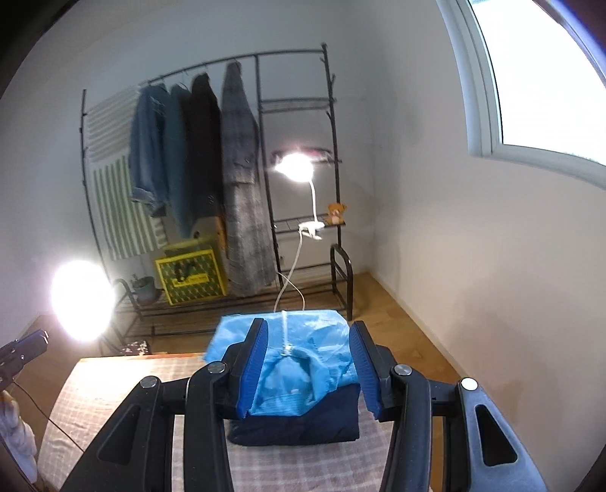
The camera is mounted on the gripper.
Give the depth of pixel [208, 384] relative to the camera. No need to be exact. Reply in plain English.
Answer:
From the viewpoint of this photo, pixel [208, 384] is 3 inches away.
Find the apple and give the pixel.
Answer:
I can't tell, because I don't see any apple.
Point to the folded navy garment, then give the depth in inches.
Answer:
[295, 424], 15 inches
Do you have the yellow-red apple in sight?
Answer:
no
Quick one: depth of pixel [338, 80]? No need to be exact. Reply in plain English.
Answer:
In this image, the depth of pixel [338, 80] is roughly 46 inches.
